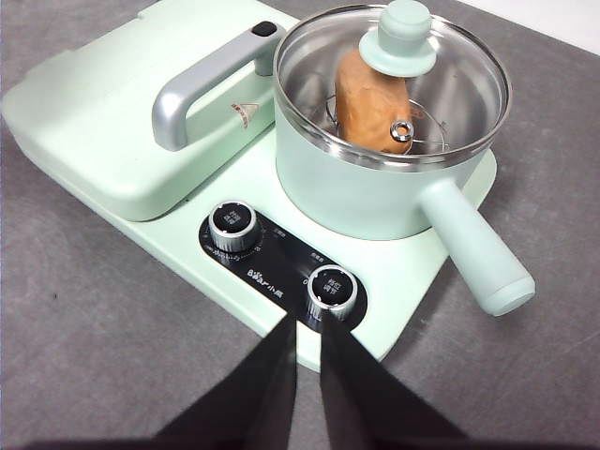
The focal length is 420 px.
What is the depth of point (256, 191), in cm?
33.6
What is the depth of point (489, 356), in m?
0.327
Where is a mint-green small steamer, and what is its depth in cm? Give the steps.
Position in the image: (363, 192)
Endpoints: (279, 178), (483, 153)
Size in pixels = sqrt((483 - 279)^2 + (178 - 153)^2) = 206 px
True size ≈ 14.6 cm
Depth = focal length * true size / size in pixels = 420 * 14.6 / 206 = 29.8 cm
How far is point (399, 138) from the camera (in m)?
0.279
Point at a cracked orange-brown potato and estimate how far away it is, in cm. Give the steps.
Position in the image: (371, 98)
Endpoints: (336, 101), (409, 101)
Size in pixels = 409 - 336 = 73 px
True size ≈ 5.4 cm
Depth = focal length * true size / size in pixels = 420 * 5.4 / 73 = 31.1 cm
